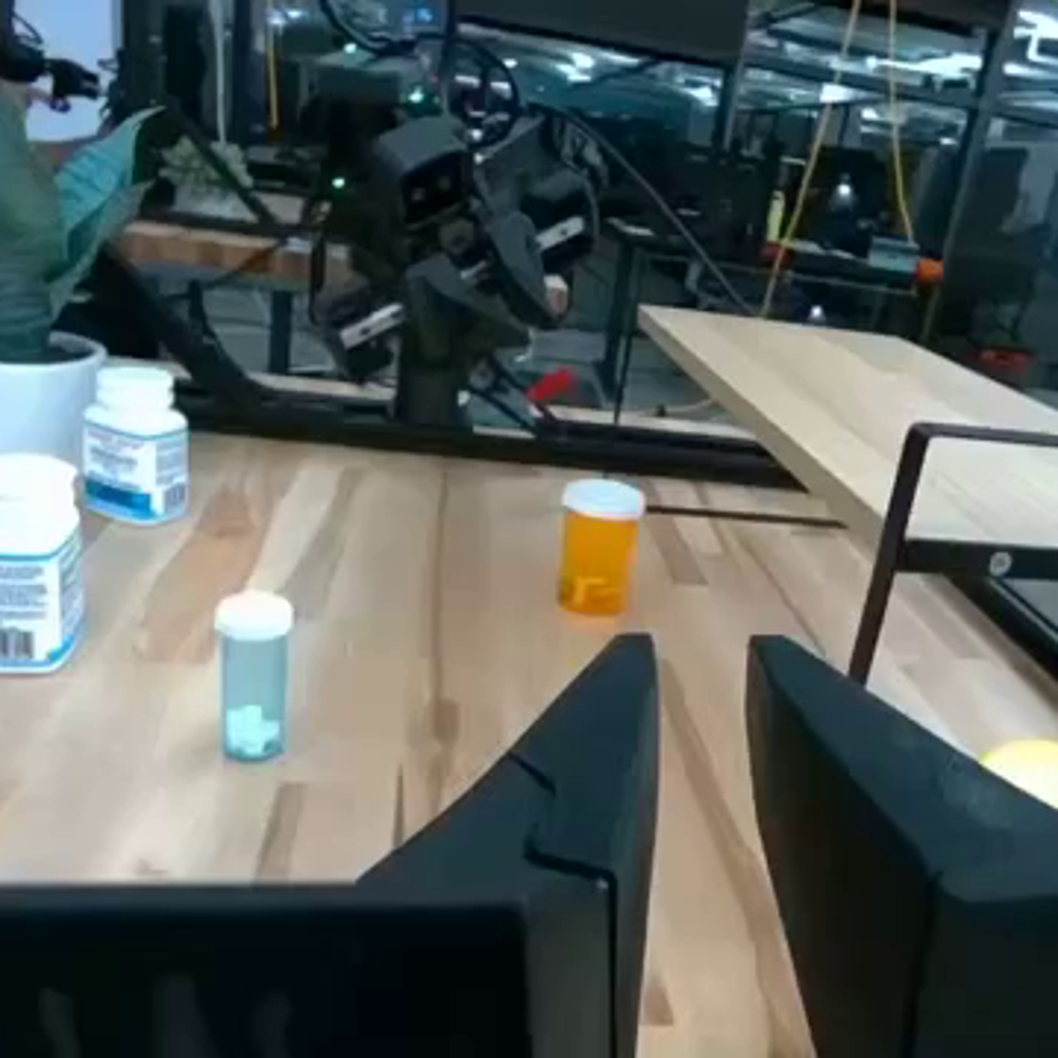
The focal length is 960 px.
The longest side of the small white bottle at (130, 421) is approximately 0.088 m.
